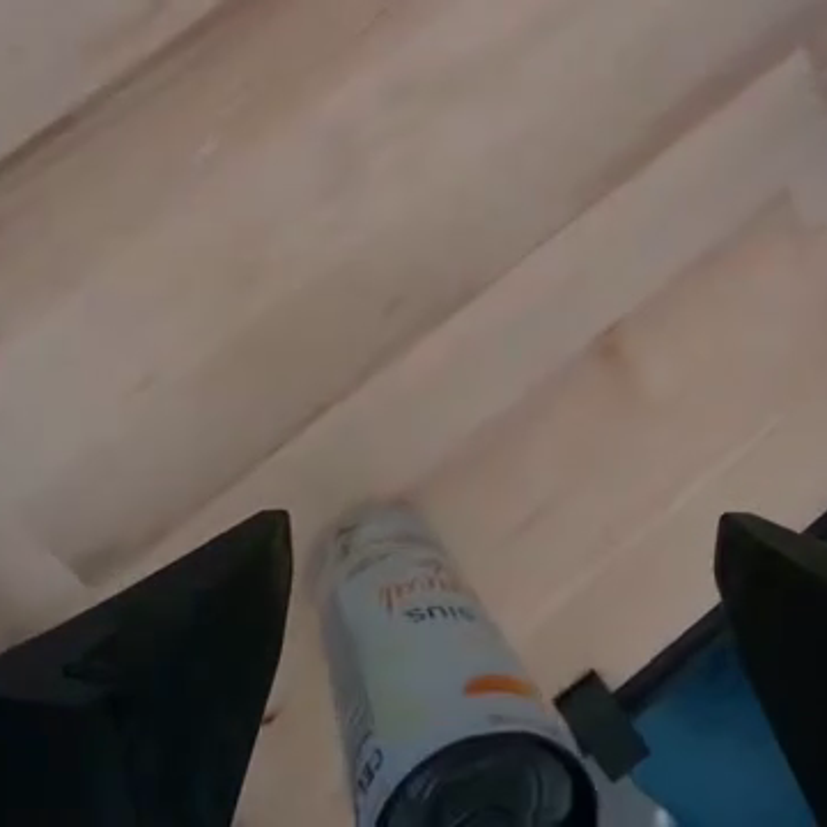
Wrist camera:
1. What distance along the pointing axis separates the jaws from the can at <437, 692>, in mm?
The can at <437, 692>: 50 mm.
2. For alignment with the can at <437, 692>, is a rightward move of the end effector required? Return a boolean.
false
